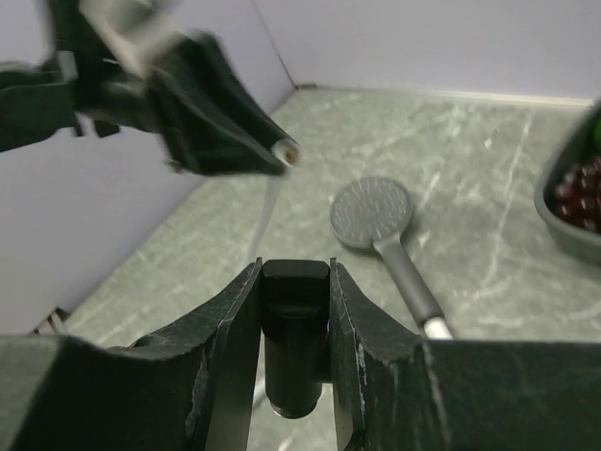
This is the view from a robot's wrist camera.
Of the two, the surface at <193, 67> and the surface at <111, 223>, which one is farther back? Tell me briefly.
That's the surface at <111, 223>.
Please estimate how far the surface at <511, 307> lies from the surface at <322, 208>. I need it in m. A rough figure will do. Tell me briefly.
roughly 0.31 metres
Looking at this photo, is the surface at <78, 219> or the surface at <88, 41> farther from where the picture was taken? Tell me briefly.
The surface at <78, 219> is farther.
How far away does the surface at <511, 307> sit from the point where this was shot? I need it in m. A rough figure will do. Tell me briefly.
Its depth is about 0.40 metres.
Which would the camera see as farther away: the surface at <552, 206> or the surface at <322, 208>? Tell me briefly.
That would be the surface at <322, 208>.
